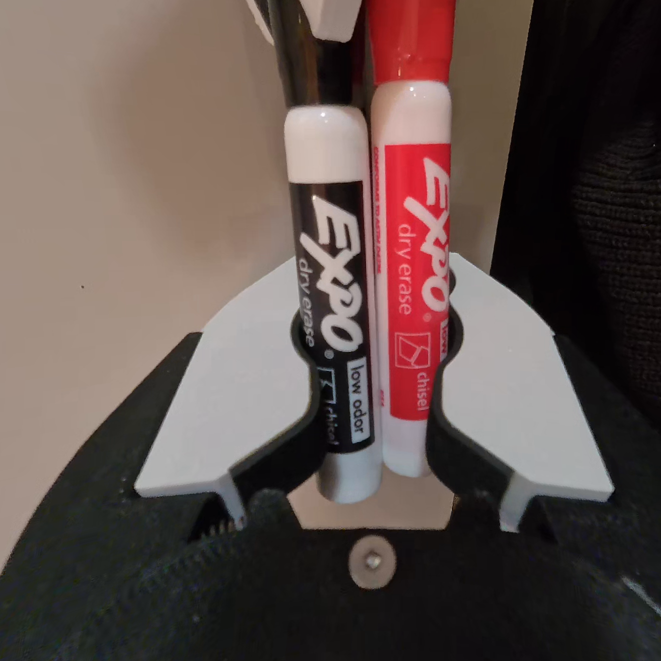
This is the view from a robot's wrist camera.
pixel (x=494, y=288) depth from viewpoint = 0.103 m
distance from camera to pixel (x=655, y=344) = 0.175 m
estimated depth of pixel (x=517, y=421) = 0.071 m
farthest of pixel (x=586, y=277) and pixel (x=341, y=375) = Pixel (x=586, y=277)
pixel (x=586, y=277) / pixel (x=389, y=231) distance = 0.173 m
